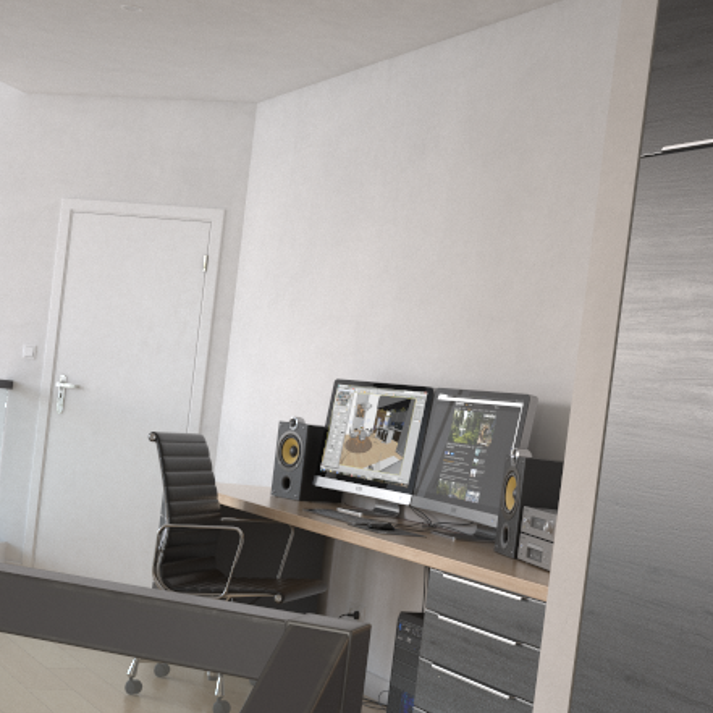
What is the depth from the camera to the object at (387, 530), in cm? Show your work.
Edge pixels: (357, 524), (420, 536)
True size across the line of sight: about 23.0 cm
Size in pixels = sqrt((420 - 357)^2 + (536 - 524)^2) = 64 px
Focal length: about 1430 px
Depth = focal length * true size / size in pixels = 1430 * 23.0 / 64 = 513.9 cm
